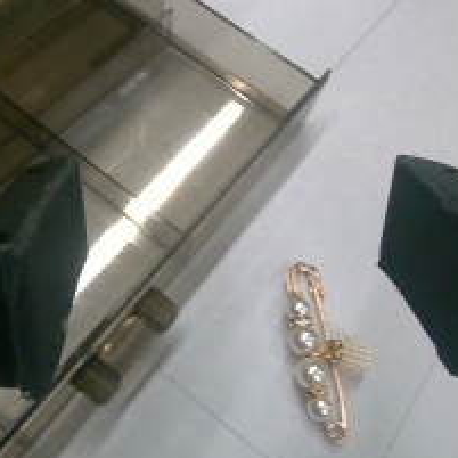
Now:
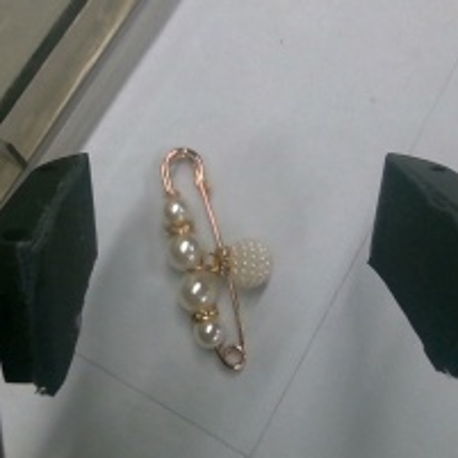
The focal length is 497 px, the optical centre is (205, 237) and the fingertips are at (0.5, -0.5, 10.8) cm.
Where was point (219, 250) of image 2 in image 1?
[331, 341]
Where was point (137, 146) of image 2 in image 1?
[267, 257]
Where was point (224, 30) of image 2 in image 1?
[334, 183]
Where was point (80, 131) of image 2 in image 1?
[224, 240]
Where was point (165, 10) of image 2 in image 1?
[290, 164]
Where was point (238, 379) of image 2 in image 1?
[339, 453]
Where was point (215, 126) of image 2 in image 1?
[326, 251]
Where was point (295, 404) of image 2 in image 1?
out of view
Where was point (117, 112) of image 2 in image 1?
[252, 231]
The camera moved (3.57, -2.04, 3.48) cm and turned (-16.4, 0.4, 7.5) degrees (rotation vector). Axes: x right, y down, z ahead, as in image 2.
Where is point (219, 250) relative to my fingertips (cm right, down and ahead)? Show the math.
Match in image 1: (331, 341)
Lens distortion: small
With the camera's turn undone = (331, 341) rotated by (16.4, -0.4, -7.5) degrees = (329, 181)
Shift in x = 329 - 219 = 110 px
Pixels from centre = 329 - 205 = 124 px
Depth = (focal length * move right - pixels from centre * move ahead) / shift = (497 * 3.57 - 124 * 3.48) / 110 = (1774.29 - 431.52) / 110 = 1342.77 / 110 = 12.2 cm
Right of the camera = (x - centre x) * depth / focal length = (219 - 205) * 12.2 / 497 = 0.3 cm
Down from the camera = (y - centre y) * depth / focal length = (250 - 237) * 12.2 / 497 = 0.3 cm
From the fingertips = (right, down, depth) - fingertips = (0.3, 0.3, 12.2) - (0.5, -0.5, 10.8) = (-0.2, 0.8, 1.4) cm
If I closed now, would that point be between the fingertips? maybe
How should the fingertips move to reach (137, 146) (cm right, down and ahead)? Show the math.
Match in image 1: (267, 257)
Lens distortion: small
With the camera's turn undone = (267, 257) rotated by (16.4, -0.4, -7.5) degrees = (258, 104)
Shift in x = 258 - 137 = 121 px
Pixels from centre = 258 - 205 = 53 px
Depth = (focal length * move right - pixels from centre * move ahead) / shift = (497 * 3.57 - 53 * 3.48) / 121 = (1774.29 - 184.44) / 121 = 1589.85 / 121 = 13.1 cm
Right of the camera = (x - centre x) * depth / focal length = (137 - 205) * 13.1 / 497 = -1.8 cm
Down from the camera = (y - centre y) * depth / focal length = (146 - 237) * 13.1 / 497 = -2.4 cm
From the fingertips = (right, down, depth) - fingertips = (-1.8, -2.4, 13.1) - (0.5, -0.5, 10.8) = (-2.3, -1.9, 2.3) cm
If I closed now, would that point be between the fingertips? no
